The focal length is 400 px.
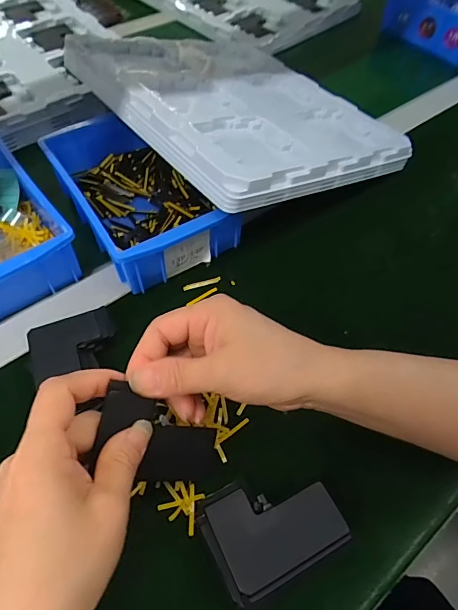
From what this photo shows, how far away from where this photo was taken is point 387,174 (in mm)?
495

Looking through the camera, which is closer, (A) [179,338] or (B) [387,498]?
(A) [179,338]

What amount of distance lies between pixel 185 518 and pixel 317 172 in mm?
313

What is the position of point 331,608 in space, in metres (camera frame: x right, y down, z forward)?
(0.063, 0.187, 0.249)

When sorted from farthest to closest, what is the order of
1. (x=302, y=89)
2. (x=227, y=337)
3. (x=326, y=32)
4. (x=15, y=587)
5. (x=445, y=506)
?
(x=326, y=32) → (x=302, y=89) → (x=445, y=506) → (x=227, y=337) → (x=15, y=587)

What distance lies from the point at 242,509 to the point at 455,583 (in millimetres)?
916

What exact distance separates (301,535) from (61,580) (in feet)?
0.47

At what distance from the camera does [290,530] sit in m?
0.25

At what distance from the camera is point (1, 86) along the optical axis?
0.54 metres

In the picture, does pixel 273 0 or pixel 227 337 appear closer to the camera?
pixel 227 337

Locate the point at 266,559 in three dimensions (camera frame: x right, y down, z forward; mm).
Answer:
(22, 153, 243)

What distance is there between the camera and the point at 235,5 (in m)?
0.75

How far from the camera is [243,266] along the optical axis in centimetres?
40.0

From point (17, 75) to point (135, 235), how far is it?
12.92 inches

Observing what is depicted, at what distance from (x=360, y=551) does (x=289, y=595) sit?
55 mm

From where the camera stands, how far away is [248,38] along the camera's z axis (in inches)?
26.73

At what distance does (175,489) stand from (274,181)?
0.26m

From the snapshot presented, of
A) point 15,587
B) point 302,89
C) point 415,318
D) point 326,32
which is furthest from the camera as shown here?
point 326,32

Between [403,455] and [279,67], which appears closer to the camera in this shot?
[403,455]

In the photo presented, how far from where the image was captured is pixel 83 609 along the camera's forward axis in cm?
17.2

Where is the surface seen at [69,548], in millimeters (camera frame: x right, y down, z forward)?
(-69, 105, 174)

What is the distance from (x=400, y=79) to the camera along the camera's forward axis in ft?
2.49

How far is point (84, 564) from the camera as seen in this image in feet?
0.57
